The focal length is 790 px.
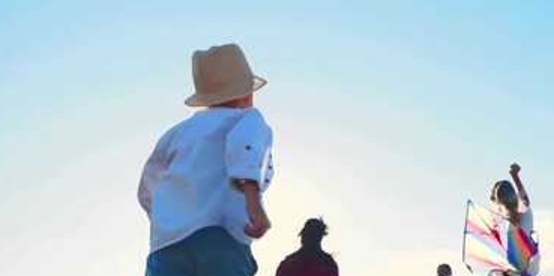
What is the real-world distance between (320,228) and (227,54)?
3.86 meters

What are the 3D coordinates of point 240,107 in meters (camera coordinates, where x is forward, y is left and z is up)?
(4.52, 0.21, 0.18)

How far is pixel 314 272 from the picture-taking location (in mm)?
7797

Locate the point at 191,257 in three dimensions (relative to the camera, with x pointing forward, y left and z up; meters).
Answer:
(4.02, 0.43, -0.60)

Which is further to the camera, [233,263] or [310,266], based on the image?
[310,266]

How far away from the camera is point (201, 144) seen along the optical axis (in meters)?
4.21

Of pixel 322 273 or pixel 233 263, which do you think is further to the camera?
pixel 322 273

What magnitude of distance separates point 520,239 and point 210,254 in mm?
5411

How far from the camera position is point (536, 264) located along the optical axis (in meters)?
8.27

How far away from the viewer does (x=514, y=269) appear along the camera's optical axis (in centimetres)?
833

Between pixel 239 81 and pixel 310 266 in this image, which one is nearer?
pixel 239 81

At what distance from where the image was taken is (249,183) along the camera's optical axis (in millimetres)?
3901

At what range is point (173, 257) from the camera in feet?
13.3

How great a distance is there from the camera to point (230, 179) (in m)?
3.97

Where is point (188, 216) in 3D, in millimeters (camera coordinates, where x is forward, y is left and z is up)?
(4055, 451, -402)

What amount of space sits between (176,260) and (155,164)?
69 centimetres

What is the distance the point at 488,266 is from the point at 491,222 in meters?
0.58

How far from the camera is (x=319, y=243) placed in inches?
316

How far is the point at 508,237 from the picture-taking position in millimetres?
8604

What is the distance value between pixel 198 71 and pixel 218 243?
110 centimetres

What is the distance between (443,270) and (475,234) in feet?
9.18
